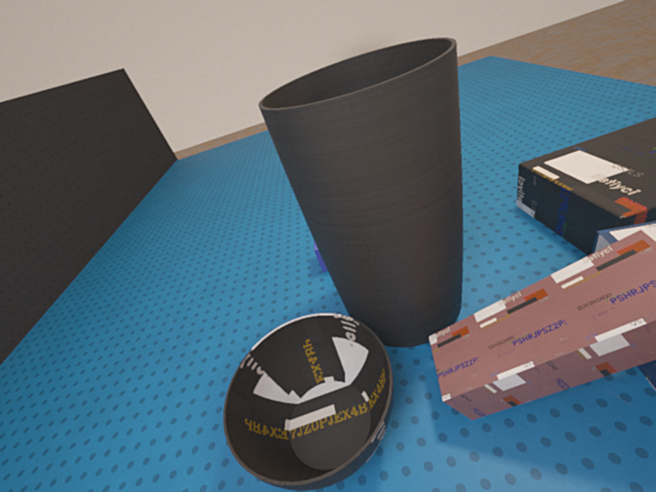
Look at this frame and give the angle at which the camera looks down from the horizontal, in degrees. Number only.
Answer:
35
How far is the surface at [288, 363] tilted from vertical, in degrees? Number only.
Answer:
26
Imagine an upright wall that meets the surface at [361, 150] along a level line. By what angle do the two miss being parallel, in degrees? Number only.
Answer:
0
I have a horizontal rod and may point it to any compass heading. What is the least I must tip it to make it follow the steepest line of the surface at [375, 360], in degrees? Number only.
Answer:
70
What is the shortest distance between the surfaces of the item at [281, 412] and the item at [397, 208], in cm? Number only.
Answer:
1.6
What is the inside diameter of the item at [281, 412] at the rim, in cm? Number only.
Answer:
11.0
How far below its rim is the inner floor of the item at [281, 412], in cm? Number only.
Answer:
5.5
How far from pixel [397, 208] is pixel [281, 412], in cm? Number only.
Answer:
18.0
